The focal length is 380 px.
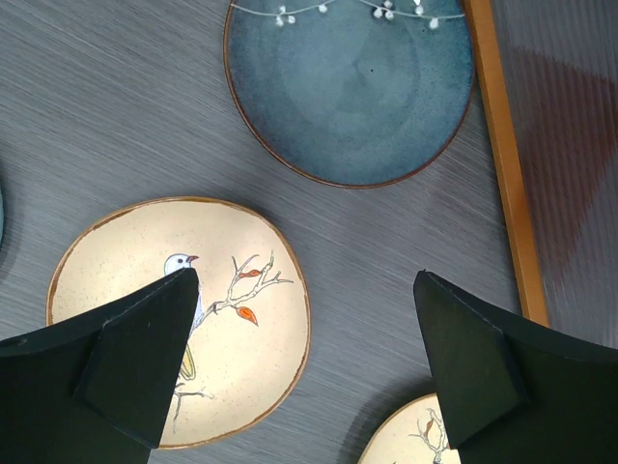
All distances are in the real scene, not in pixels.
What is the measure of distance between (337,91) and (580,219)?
0.902 ft

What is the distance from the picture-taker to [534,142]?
0.359 m

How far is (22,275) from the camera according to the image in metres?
0.290

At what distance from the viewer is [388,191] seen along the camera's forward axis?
13.53 inches

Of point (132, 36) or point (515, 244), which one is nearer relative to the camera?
point (132, 36)

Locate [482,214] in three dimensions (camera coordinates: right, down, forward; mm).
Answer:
(166, -17, 363)

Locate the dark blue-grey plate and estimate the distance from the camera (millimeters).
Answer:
[352, 87], 324 millimeters

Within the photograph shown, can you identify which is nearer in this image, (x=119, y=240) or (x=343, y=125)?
(x=119, y=240)

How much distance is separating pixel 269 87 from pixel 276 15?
0.058 metres

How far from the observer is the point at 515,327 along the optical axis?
0.285 feet

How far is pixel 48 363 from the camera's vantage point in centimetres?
6.5

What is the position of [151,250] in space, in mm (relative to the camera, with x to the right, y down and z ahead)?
(-125, 15, 295)

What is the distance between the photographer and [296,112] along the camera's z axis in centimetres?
31.3

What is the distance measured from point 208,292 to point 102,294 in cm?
8.0

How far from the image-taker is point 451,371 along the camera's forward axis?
4.30 inches

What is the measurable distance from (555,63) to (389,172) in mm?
206

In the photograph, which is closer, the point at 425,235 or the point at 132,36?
the point at 132,36

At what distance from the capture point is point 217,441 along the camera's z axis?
0.327 metres
